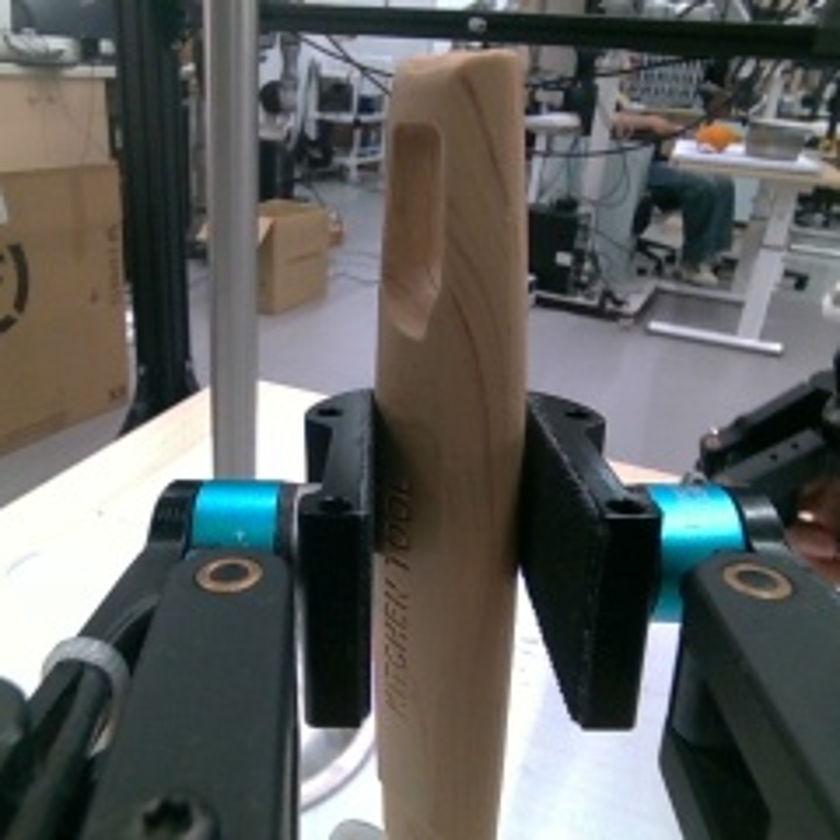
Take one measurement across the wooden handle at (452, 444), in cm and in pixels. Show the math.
Actual size ≈ 1.6 cm
Endpoints: (390, 444), (523, 444)
Size in the image = 523 − 390 = 133 px
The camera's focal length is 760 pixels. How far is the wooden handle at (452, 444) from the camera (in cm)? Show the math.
Distance = focal length × actual size ÷ size in the image = 760 × 1.6 ÷ 133 = 9.1 cm
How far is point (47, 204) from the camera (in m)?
1.756
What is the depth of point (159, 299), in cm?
143.1
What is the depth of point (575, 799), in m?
0.336
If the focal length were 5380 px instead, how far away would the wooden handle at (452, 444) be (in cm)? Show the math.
Distance = focal length × actual size ÷ size in the image = 5380 × 1.6 ÷ 133 = 64.7 cm
